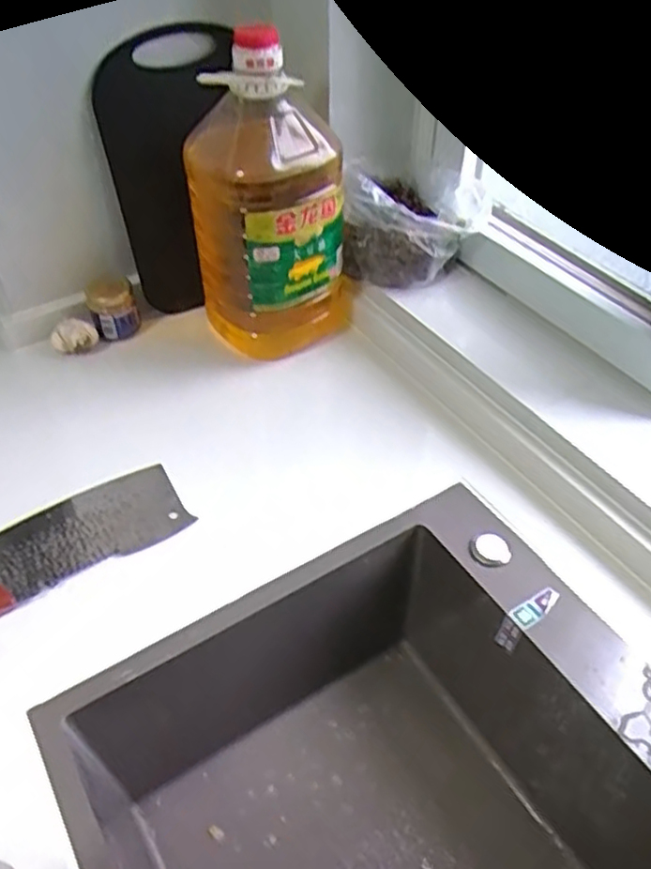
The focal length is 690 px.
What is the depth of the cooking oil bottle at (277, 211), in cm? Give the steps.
Edges: (240, 25), (289, 355)
Real span ≈ 37.9 cm
Span in the image = √((289 − 240)² + (355 − 25)²) = 334 px
Depth = focal length × real span / span in the image = 690 × 37.9 / 334 = 78.3 cm
